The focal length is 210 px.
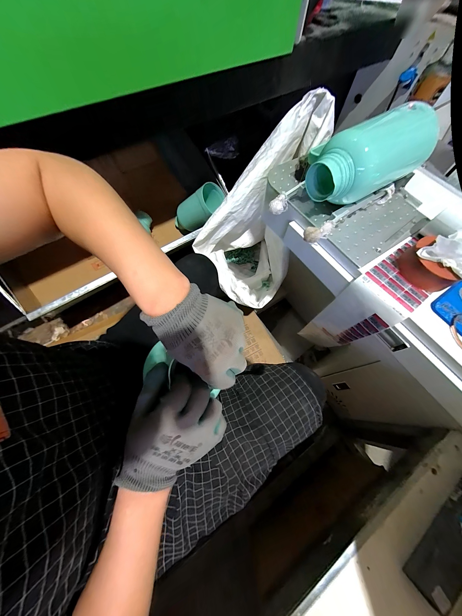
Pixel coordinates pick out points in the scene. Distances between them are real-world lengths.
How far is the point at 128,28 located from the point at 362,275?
1.826ft

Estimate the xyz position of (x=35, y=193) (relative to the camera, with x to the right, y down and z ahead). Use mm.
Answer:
(-209, -122, 222)

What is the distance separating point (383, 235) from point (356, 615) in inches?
25.72

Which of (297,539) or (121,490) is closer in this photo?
(121,490)

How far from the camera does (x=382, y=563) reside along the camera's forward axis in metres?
0.33

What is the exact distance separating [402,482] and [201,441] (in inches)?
16.34

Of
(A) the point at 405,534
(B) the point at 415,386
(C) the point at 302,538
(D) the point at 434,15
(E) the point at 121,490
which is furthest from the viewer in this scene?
(D) the point at 434,15

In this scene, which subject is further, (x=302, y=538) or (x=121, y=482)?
(x=302, y=538)

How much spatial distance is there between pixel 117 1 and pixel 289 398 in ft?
2.02

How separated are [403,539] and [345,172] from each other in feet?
2.10

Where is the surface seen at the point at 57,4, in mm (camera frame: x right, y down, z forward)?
(-207, -362, 248)

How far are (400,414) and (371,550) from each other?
1.027 feet

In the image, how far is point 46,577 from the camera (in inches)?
6.42

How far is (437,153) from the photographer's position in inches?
23.64

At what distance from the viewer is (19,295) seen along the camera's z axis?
788 mm

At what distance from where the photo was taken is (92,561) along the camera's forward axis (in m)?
0.25

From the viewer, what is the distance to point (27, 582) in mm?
151

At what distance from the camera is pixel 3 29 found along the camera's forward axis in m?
0.26

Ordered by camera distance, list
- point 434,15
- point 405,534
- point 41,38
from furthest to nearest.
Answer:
point 434,15 → point 405,534 → point 41,38

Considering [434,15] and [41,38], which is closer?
[41,38]

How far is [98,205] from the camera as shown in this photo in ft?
0.77

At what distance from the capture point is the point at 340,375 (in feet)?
2.22

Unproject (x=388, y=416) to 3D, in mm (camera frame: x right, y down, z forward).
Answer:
(445, 307, 588)
